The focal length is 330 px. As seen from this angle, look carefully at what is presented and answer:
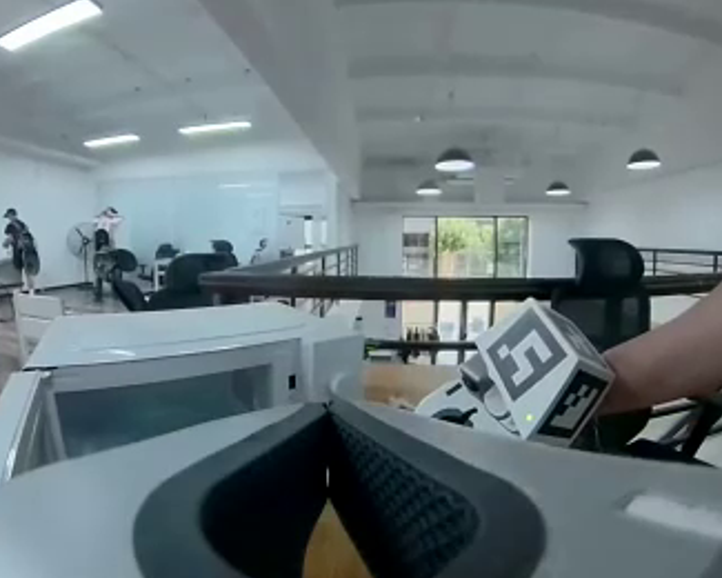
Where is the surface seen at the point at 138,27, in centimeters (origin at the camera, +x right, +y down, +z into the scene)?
(-243.2, -280.0, 250.8)

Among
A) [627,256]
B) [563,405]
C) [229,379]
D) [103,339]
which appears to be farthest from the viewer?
[627,256]

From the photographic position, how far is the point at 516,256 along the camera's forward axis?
211.62 inches

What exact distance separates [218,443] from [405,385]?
929 millimetres

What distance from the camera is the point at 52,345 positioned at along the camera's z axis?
344 mm

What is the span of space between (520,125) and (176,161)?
19.405 feet

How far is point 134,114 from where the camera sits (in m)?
4.473

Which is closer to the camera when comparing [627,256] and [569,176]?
[627,256]

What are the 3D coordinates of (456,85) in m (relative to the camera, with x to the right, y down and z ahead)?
(1.444, -2.883, 4.218)

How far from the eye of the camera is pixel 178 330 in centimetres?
49.1

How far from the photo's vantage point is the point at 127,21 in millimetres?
2360

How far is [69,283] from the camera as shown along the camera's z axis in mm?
4882

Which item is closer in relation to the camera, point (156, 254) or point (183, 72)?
point (183, 72)

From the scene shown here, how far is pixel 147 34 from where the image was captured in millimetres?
2651

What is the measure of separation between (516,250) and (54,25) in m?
6.482

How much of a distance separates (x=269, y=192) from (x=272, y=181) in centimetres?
18.5

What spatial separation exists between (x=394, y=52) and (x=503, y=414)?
444.3 cm

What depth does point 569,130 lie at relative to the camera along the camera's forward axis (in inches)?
196.48

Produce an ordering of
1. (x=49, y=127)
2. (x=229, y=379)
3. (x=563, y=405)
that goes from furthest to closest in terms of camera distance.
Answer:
1. (x=49, y=127)
2. (x=229, y=379)
3. (x=563, y=405)

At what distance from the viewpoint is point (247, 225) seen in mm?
4972

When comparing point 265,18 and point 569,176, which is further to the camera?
point 569,176

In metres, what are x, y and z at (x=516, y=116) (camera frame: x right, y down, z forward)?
(2.586, -2.696, 4.751)

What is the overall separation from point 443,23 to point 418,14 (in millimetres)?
329
